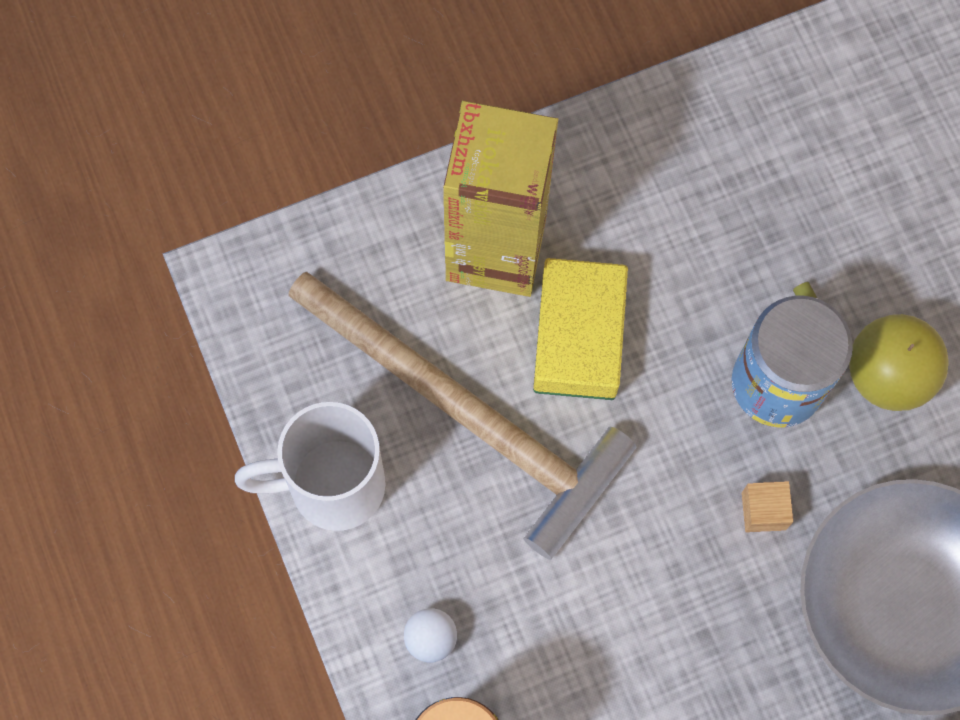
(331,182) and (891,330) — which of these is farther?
(331,182)

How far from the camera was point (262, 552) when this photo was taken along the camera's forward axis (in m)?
2.110

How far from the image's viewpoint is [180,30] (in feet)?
7.578

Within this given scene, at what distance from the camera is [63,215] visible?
2233 millimetres

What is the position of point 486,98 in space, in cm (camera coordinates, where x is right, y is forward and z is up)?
(0.8, 228.6, 33.7)

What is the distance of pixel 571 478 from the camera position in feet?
4.432

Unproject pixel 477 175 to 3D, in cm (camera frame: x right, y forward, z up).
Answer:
(-0.2, 123.7, 12.9)

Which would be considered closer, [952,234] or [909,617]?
[909,617]

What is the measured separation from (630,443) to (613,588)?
4.38 inches

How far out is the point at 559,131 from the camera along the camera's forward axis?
1463 mm

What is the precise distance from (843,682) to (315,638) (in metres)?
0.393

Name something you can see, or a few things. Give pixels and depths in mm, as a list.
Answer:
- box (497,197): 1234 mm
- block (767,507): 1340 mm

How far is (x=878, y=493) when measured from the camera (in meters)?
1.340

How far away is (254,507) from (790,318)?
986 millimetres

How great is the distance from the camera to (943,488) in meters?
1.335

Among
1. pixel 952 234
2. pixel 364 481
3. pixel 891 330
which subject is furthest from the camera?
pixel 952 234

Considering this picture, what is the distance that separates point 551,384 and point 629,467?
0.090m

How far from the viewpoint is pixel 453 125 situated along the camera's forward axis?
2274mm
